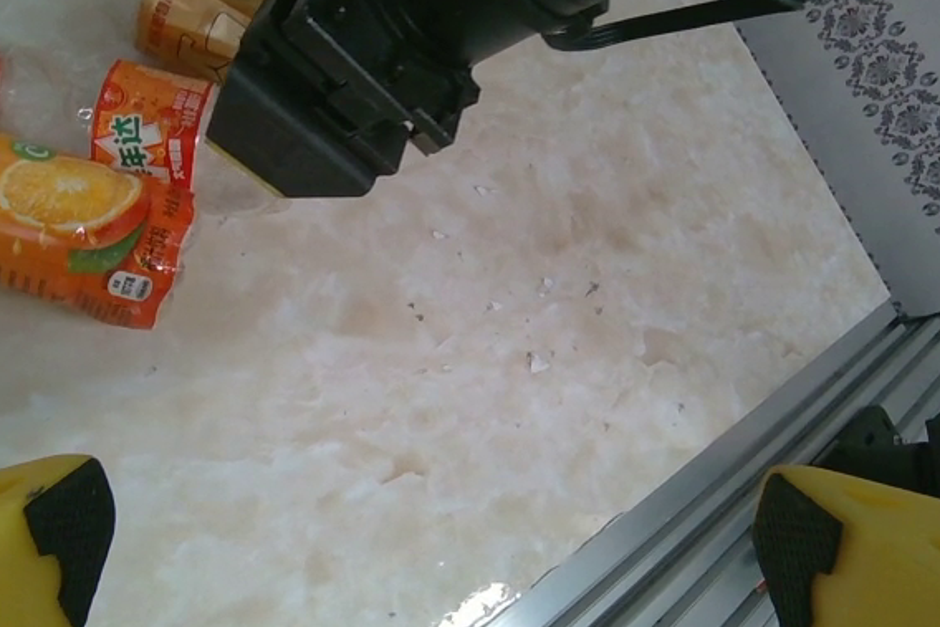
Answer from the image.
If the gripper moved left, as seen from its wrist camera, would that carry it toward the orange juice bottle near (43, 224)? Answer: yes
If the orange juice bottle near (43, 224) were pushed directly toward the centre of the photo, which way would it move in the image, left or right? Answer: right
